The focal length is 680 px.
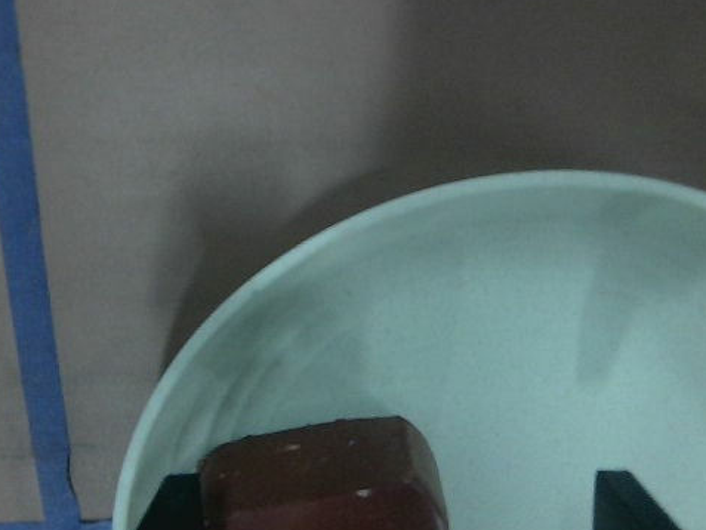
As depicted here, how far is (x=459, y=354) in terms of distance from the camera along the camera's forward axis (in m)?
0.179

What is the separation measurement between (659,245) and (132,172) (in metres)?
0.127

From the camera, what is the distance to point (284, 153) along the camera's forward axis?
16.3 centimetres

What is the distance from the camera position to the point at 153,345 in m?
0.179

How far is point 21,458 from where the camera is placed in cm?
18.9

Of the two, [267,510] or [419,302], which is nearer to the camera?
[267,510]

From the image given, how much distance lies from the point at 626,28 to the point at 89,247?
0.455 feet

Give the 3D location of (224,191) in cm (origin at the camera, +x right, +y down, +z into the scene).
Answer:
(-3.1, -1.8, 16.6)

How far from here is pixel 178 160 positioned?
0.163 meters

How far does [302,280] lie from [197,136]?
43 mm

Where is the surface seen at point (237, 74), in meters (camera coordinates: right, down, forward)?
(-0.027, -0.044, 0.157)

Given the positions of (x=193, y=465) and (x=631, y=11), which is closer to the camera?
(x=631, y=11)

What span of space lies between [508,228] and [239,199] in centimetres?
6.5

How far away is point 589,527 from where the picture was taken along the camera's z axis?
198 mm

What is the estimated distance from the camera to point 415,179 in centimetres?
16.6

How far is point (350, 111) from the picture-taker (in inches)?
6.31

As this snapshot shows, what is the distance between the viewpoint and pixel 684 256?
16.4 centimetres

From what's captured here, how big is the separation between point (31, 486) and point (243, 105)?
123mm

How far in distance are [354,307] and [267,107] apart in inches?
2.11

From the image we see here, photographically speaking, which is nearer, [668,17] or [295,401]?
[668,17]

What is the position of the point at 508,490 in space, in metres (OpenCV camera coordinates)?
(0.043, 0.063, 0.193)
